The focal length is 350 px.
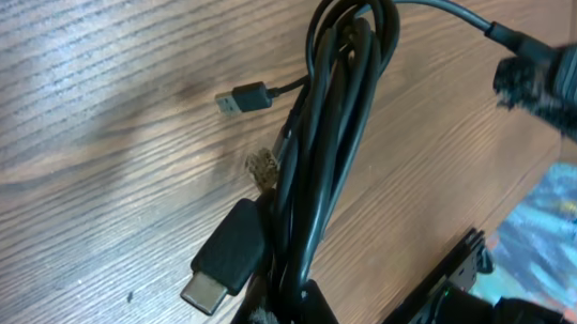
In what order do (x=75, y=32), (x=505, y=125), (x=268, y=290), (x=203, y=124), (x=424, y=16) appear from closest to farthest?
(x=268, y=290), (x=75, y=32), (x=203, y=124), (x=424, y=16), (x=505, y=125)

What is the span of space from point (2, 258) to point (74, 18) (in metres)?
0.145

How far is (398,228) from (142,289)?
0.312m

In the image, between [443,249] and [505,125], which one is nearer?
[443,249]

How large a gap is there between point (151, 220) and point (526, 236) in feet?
3.520

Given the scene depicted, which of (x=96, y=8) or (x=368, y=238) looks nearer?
(x=96, y=8)

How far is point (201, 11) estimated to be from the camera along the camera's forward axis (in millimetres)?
245

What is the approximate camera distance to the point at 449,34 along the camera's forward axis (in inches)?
17.13

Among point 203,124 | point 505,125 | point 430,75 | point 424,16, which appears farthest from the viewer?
point 505,125

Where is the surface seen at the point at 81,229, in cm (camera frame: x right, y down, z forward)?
(-13.3, 4.3, 22.3)

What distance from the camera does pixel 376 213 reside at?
40.8cm

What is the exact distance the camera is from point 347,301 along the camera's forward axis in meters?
0.404

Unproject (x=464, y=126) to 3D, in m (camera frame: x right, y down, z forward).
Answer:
(0.253, -0.051, 0.498)

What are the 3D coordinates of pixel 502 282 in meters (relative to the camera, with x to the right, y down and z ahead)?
(0.686, 0.388, 1.087)

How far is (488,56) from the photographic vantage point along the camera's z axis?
50.7 centimetres

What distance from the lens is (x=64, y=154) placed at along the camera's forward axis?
21.0 cm

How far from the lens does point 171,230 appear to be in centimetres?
25.9

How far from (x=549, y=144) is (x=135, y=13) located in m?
0.848

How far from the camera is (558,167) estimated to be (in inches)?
32.81

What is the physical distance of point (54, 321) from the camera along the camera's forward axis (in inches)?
8.72

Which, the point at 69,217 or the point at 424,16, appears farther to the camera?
the point at 424,16

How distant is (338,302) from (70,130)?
32.0 centimetres

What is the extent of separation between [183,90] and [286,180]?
0.602 feet
